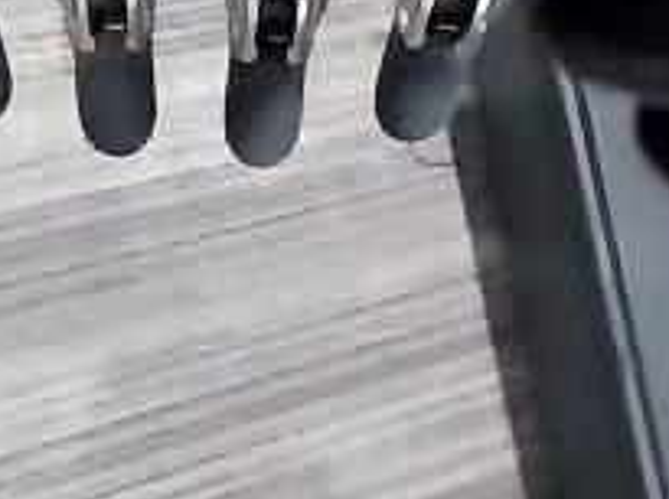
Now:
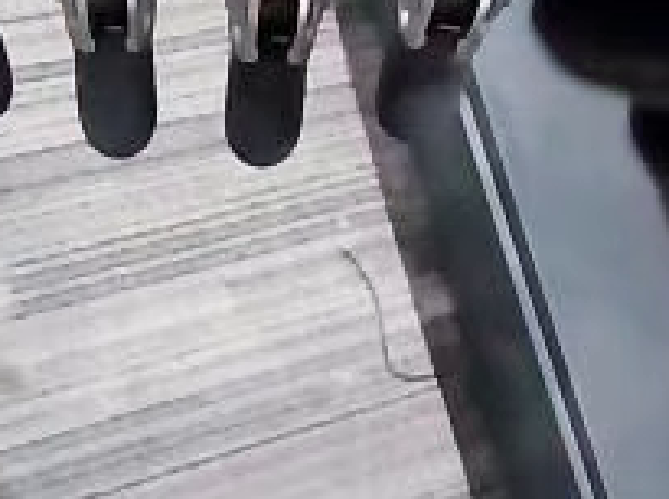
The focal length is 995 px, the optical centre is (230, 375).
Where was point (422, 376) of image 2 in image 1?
[442, 163]
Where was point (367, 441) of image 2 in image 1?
[388, 220]
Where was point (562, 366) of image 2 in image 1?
[594, 138]
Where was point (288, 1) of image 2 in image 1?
on the gripper
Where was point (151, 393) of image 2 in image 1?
[194, 155]
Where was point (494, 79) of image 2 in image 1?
out of view
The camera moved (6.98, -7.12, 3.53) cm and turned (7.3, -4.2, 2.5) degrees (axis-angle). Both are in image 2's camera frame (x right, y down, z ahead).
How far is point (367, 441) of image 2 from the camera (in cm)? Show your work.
In image 1: (388, 220)
Lens distortion: small
Without the rotation = (388, 220) rotated by (-7.3, 4.2, -2.5) degrees = (457, 338)
Shift in y = 338 − 441 = -103 px
Pixels from centre = 338 − 375 = -37 px
Depth = (focal length × move down − pixels from centre × move ahead) ÷ shift = (995 × (-7.12) − (-37) × 3.53) ÷ (-103) = (-7084.4 − (-130.61)) ÷ (-103) = -6953.79 ÷ (-103) = 67.5 cm
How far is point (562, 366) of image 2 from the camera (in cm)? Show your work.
In image 1: (594, 138)
Lens distortion: small
Without the rotation = (594, 138) rotated by (-7.3, 4.2, -2.5) degrees = (661, 247)
Shift in y = 247 − 366 = -119 px
Pixels from centre = 247 − 375 = -128 px
Depth = (focal length × move down − pixels from centre × move ahead) ÷ shift = (995 × (-7.12) − (-128) × 3.53) ÷ (-119) = (-7084.4 − (-451.84)) ÷ (-119) = -6632.56 ÷ (-119) = 55.7 cm
